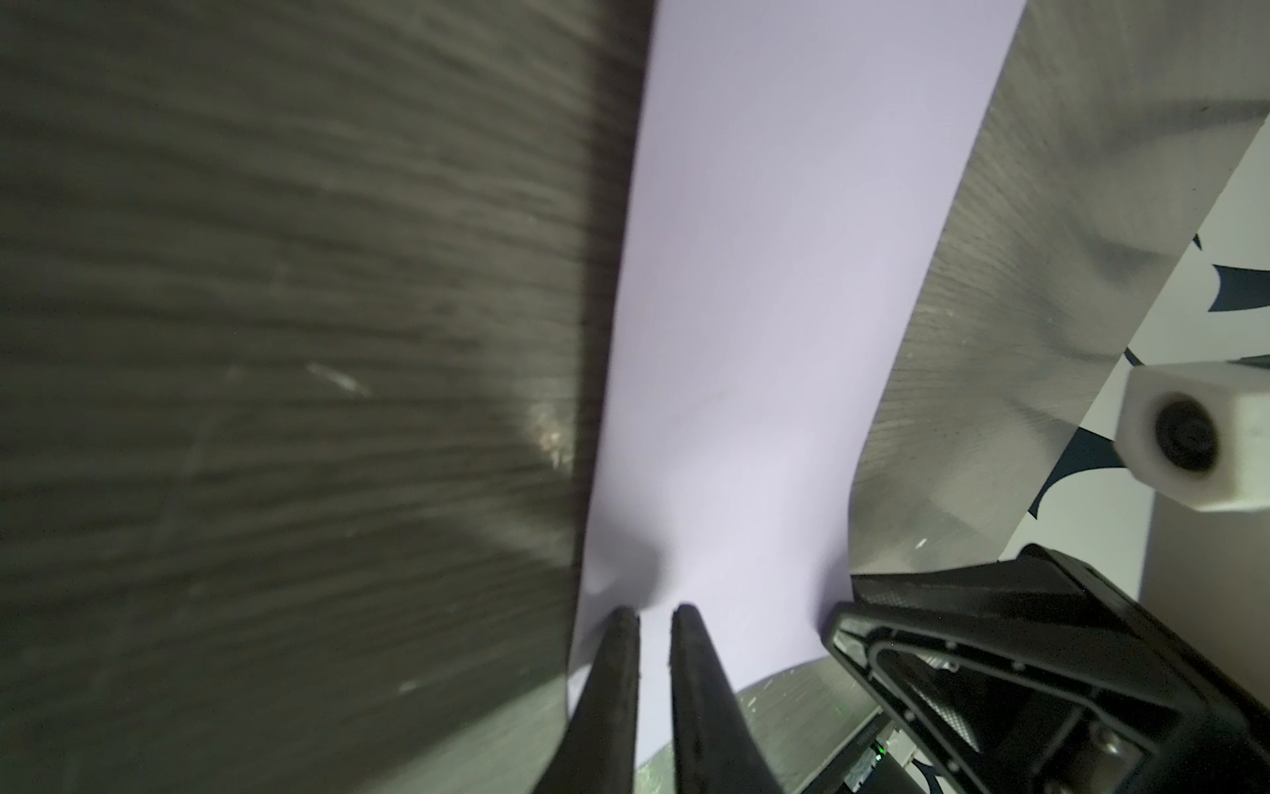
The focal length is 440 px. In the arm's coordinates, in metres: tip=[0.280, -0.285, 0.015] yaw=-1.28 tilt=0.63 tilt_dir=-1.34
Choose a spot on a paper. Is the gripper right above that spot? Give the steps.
Paper: at (809, 122)
Going straight down, the gripper lands at: (637, 625)
Gap right in the picture ≈ 0.029 m
Gap up in the picture ≈ 0.090 m
Picture right, in the arm's axes = (cos(yaw), sin(yaw)) = (cos(-1.28), sin(-1.28)) = (0.287, -0.958)
Picture up, in the arm's axes = (-sin(yaw), cos(yaw)) = (0.958, 0.287)
Move = gap right × picture right + gap up × picture up = 0.029 × (0.287, -0.958) + 0.090 × (0.958, 0.287) = (0.095, -0.002) m
Goal = tip + move = (0.280, -0.285) + (0.095, -0.002) = (0.375, -0.287) m
Distance to move = √(0.095² + (-0.002)²) = 0.095 m
Lined up (within 0.02 m)? 0.095 ≥ 0.02, so no
